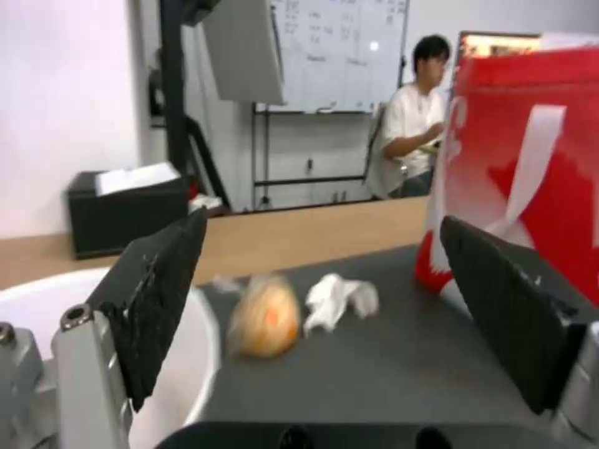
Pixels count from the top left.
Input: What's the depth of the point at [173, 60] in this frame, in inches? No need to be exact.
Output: 28
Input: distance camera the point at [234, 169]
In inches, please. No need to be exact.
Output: 118
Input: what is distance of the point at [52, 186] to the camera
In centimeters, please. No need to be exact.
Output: 59
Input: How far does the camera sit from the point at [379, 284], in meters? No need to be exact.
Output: 0.53
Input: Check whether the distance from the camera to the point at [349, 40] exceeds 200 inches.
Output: no
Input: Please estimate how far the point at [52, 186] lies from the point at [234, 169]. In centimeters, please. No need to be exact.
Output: 245
